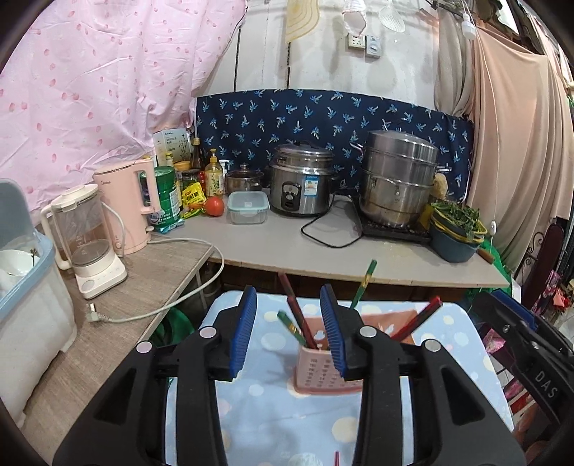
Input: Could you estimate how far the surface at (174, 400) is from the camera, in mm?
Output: Its depth is about 257 mm.
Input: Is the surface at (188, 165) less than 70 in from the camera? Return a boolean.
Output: True
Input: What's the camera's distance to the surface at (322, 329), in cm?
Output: Roughly 30.4 cm from the viewpoint.
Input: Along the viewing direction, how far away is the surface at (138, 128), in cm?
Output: 64.1 cm or so.
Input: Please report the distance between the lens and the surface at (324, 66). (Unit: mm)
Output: Its depth is about 875 mm.
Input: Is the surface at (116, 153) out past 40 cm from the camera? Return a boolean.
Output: True
